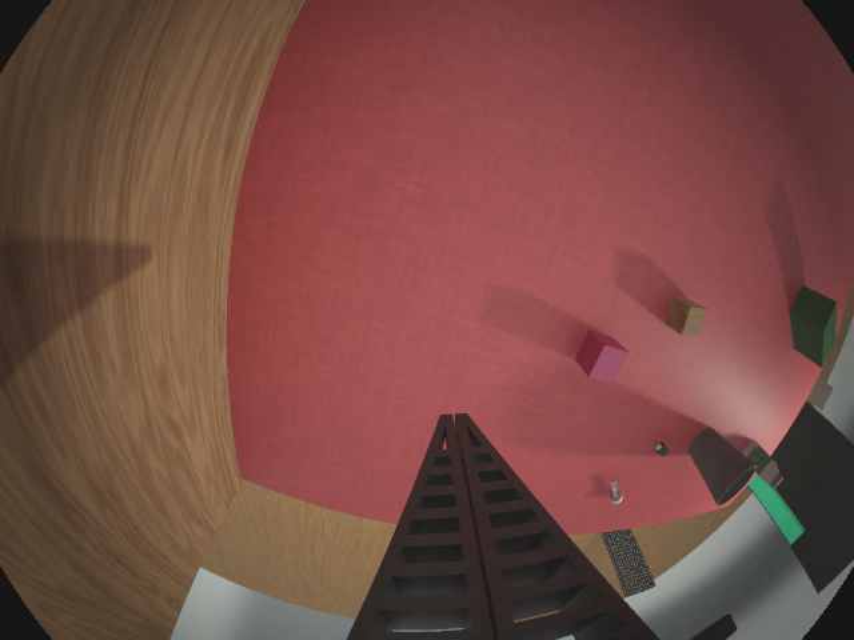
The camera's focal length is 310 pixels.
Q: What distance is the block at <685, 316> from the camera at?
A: Looks like 19.9 centimeters.
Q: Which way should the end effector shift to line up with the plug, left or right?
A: It's right for the plug.
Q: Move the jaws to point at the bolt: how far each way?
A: 24.5 centimeters to the right and 25.4 centimeters down, roughly.
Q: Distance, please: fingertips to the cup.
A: roughly 41.4 centimeters
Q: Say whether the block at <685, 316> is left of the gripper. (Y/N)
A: N
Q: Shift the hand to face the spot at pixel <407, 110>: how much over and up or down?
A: Jog 2.0 centimeters to the left and 14.4 centimeters up.
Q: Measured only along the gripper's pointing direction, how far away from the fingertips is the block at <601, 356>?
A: That'd be 9.0 centimeters.
